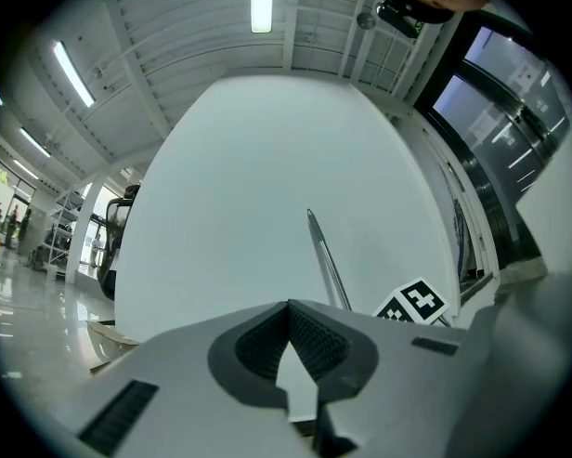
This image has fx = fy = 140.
the handle at (332, 268) camera depth:
37.6 cm
point (378, 256) depth (from camera):
40.7 cm
point (318, 145) depth:
57.5 cm
